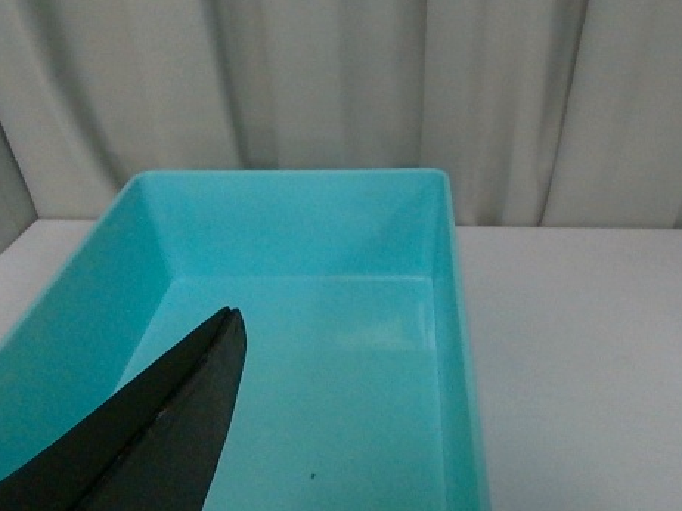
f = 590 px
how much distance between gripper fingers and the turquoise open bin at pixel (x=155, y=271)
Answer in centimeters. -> Around 42.7 centimeters
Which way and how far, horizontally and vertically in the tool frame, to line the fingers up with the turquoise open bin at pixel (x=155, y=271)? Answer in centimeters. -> 21.7 centimeters left; 22.0 centimeters down
